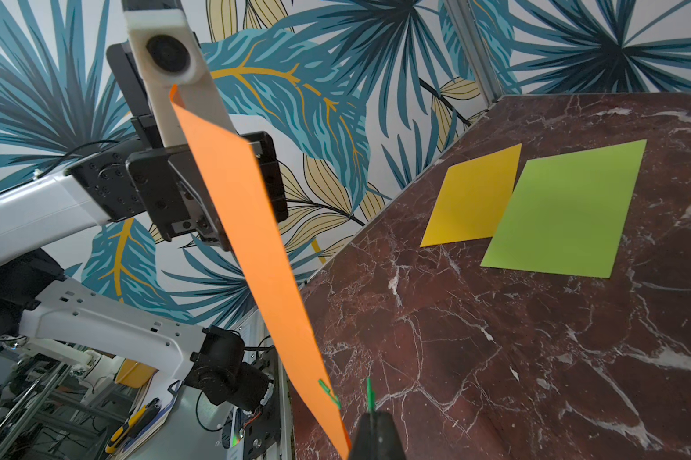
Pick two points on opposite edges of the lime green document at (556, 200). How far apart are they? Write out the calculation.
True span ≈ 15.5 cm
Opposite edges: (514, 189), (625, 219)
Span in the image = √((625 − 514)² + (219 − 189)²) = 115 px
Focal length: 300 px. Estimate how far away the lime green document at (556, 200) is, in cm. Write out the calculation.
Depth = focal length × true span ÷ span in the image = 300 × 15.5 ÷ 115 = 40.4 cm
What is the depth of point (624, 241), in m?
0.324
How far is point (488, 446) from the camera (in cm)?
28.6
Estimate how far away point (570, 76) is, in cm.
55.0
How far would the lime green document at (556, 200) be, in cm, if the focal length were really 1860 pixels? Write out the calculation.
Depth = focal length × true span ÷ span in the image = 1860 × 15.5 ÷ 115 = 250.7 cm
